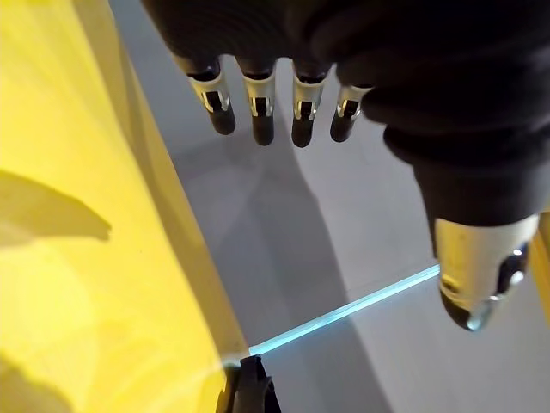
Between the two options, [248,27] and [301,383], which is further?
[301,383]

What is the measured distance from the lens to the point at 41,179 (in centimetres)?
13.9

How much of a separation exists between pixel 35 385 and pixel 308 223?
675 millimetres

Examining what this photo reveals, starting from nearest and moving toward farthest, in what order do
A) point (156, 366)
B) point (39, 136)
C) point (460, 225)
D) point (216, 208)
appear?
point (460, 225) < point (39, 136) < point (156, 366) < point (216, 208)

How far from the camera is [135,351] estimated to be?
0.161 meters

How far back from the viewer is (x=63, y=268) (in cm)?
13.1

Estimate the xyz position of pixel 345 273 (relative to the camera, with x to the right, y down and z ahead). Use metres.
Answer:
(0.183, 0.145, 0.759)

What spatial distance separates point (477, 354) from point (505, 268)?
0.897 metres

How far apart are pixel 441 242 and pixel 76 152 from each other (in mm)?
224

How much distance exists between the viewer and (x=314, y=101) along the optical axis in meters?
0.195

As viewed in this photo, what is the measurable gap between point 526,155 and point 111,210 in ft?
0.754

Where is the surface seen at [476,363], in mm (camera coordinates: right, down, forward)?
(574, 416, 791)

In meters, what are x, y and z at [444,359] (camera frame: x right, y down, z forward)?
(0.475, 0.398, 0.783)

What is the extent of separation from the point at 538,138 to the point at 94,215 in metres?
0.219

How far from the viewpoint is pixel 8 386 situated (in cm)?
8.8

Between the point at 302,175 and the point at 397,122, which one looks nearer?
the point at 397,122

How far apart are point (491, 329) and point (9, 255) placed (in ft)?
3.455

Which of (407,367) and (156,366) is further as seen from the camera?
(407,367)

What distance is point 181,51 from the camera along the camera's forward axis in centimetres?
8.2

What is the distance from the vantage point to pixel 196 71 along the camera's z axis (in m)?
0.102

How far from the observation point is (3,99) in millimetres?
133

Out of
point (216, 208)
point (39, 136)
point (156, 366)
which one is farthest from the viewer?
point (216, 208)

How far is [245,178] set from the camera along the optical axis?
28.93 inches
